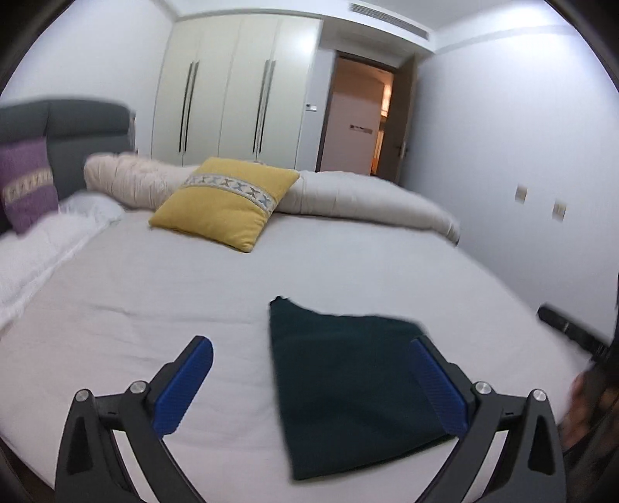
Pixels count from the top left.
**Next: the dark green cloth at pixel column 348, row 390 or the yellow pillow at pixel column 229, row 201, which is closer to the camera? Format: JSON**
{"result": "dark green cloth"}

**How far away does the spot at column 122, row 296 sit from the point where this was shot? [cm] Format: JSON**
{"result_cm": 34.6}

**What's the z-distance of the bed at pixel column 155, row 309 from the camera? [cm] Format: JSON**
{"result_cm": 34.1}

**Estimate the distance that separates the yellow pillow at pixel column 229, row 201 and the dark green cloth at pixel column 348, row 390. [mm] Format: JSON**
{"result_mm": 560}

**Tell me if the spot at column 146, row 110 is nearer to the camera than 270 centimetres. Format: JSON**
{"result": true}

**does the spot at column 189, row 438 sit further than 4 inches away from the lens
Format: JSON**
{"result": true}

